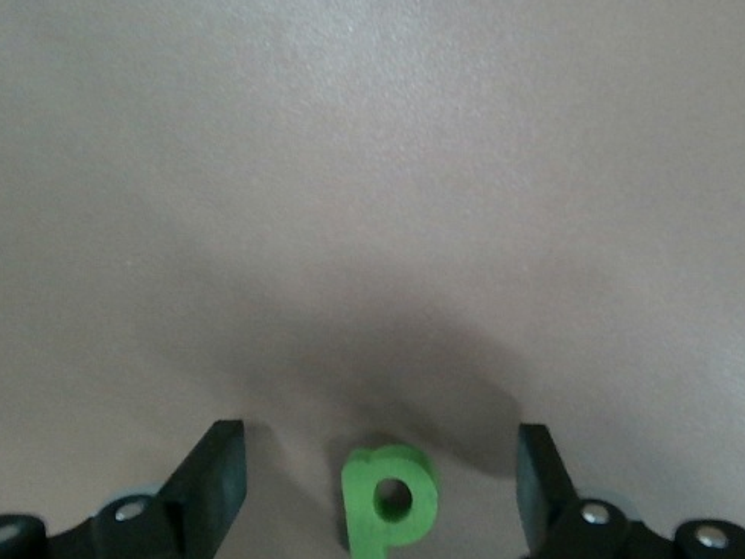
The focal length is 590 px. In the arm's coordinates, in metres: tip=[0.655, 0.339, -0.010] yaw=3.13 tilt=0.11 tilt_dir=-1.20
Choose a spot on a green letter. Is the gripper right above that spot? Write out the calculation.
Green letter: pixel (387, 509)
Spot straight below the gripper: (385, 448)
Error right in the image ≈ 0.001 m
Error up in the image ≈ -0.013 m
Image right, in the arm's axes = (cos(yaw), sin(yaw)) = (cos(3.13), sin(3.13)) = (-1.000, 0.012)
Image up, in the arm's axes = (-sin(yaw), cos(yaw)) = (-0.012, -1.000)
Move = error right × image right + error up × image up = 0.001 × (-1.000, 0.012) + (-0.013) × (-0.012, -1.000) = (-0.001, 0.013) m
New position = tip + move = (0.655, 0.339) + (-0.001, 0.013) = (0.654, 0.352) m
Length of the move = √((-0.001)² + 0.013²) = 0.013 m
Lined up (within 0.02 m)? 0.013 < 0.02, so yes
